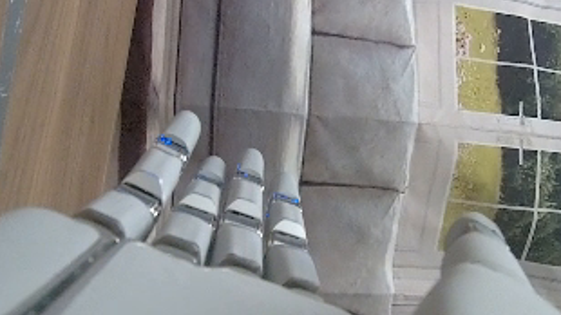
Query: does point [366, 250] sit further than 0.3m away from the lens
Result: Yes.
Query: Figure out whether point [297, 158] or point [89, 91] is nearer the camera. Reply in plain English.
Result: Point [89, 91] is closer to the camera.
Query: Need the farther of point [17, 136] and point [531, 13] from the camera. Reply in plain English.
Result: Point [531, 13] is deeper.
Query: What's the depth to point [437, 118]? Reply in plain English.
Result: Roughly 0.536m.
